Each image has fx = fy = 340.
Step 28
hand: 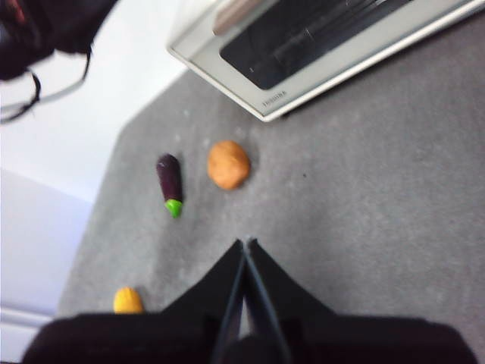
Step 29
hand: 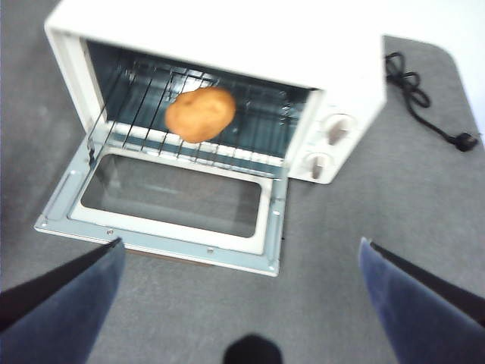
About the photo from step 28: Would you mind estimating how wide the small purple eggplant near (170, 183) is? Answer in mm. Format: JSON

{"result_mm": 39}

